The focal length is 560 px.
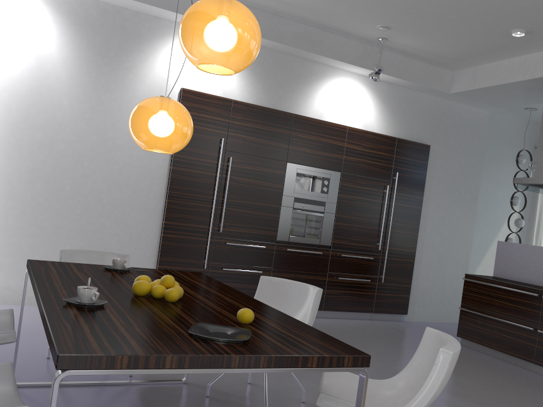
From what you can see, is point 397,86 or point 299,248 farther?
point 397,86

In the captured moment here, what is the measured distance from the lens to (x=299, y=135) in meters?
6.86

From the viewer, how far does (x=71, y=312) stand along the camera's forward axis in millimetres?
2186

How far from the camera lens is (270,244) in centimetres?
675

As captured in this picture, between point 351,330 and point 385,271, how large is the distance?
1.23 m

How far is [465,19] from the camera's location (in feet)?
18.6

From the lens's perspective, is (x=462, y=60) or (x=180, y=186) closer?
(x=180, y=186)

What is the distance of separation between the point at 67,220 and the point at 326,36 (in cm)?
362

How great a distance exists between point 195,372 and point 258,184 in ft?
16.1

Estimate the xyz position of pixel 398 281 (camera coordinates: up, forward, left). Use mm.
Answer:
(-1071, 7626, -1756)

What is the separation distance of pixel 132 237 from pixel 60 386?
2.68m

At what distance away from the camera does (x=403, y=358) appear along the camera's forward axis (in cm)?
552

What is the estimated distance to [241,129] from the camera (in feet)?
21.4

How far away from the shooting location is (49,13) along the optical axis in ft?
18.5

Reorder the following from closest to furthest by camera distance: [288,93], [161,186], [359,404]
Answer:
[359,404] → [161,186] → [288,93]

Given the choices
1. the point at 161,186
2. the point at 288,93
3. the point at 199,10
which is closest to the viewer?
the point at 199,10

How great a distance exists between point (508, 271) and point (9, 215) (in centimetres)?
558

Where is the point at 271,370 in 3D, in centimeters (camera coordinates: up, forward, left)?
(-58, 193, 0)

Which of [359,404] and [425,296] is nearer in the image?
[359,404]

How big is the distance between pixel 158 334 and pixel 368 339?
4576mm

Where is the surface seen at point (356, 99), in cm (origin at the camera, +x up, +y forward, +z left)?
(136, 726, -110)

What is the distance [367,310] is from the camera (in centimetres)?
742

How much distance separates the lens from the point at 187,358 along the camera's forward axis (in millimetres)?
1800
